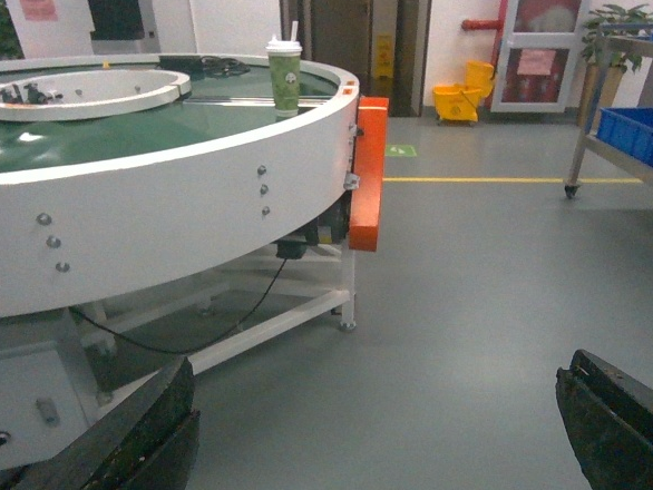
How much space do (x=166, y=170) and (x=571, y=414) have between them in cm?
78.0

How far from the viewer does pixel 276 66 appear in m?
1.137

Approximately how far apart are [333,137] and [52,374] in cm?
80.2

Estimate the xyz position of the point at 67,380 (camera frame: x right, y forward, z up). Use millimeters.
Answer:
(-541, 950, -284)

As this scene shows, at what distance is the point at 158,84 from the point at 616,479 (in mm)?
1817

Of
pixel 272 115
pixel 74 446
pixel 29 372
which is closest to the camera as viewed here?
pixel 74 446

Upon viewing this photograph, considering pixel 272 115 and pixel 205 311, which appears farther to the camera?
pixel 205 311

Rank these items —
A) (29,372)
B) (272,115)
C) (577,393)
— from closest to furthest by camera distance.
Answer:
(577,393) → (29,372) → (272,115)

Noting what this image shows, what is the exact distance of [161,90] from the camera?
1.341 metres

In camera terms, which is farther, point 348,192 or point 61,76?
point 61,76

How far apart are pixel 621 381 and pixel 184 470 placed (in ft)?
0.329

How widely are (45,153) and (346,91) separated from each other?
0.759m

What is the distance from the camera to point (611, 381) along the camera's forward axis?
0.310 feet

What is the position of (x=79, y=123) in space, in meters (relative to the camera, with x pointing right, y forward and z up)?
(-0.623, 1.171, 0.308)

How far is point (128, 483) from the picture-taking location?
0.247 feet

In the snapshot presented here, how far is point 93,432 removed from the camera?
7.5cm

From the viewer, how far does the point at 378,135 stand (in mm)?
1253

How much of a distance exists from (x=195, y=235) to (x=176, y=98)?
0.704m

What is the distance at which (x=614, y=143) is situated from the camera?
7.508 ft

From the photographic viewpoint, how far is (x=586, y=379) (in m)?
0.091

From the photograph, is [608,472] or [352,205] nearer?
[608,472]

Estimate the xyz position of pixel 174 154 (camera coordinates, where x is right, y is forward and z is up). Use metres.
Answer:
(-0.267, 0.809, 0.159)

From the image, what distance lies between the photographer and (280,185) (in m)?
0.967
